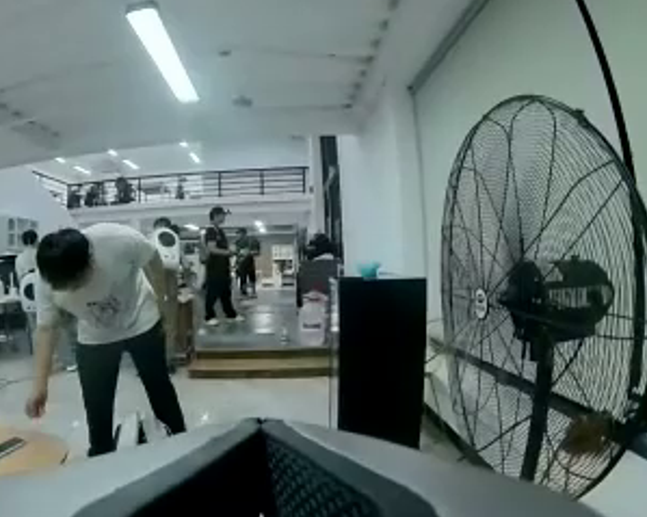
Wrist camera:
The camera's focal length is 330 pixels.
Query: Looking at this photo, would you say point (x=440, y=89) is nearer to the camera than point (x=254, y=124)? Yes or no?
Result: yes
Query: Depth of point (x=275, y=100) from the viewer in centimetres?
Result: 353 centimeters
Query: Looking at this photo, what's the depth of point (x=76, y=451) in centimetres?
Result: 154 centimeters
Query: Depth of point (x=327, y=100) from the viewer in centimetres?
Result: 362 centimeters
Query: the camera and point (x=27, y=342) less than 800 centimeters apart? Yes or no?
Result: yes
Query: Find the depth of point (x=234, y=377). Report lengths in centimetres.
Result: 313 centimeters
